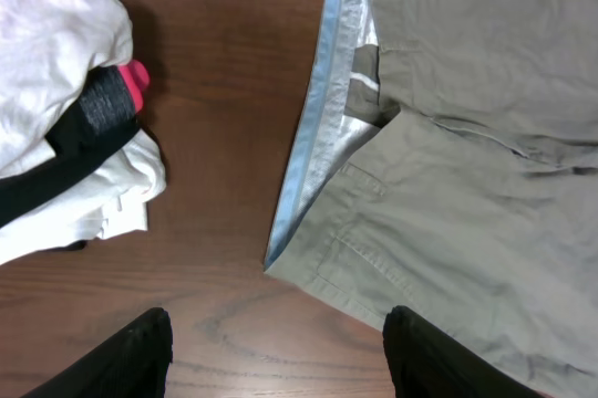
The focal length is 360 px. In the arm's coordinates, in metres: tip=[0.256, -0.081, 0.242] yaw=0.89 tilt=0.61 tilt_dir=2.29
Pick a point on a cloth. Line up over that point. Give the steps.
Cloth: pixel (98, 210)
Spot straight below the gripper: (245, 271)
Error right in the image ≈ -0.127 m
Error up in the image ≈ 0.052 m
Image right, in the arm's axes = (cos(yaw), sin(yaw)) = (cos(0.89), sin(0.89)) = (0.629, 0.777)
Image up, in the arm's axes = (-sin(yaw), cos(yaw)) = (-0.777, 0.629)
Move = error right × image right + error up × image up = -0.127 × (0.629, 0.777) + 0.052 × (-0.777, 0.629) = (-0.120, -0.066) m
Goal = tip + move = (0.256, -0.081) + (-0.120, -0.066) = (0.136, -0.147) m
Distance to move = √((-0.120)² + (-0.066)²) = 0.137 m
Lined up before moving (within 0.02 m)? 0.137 ≥ 0.02, so no
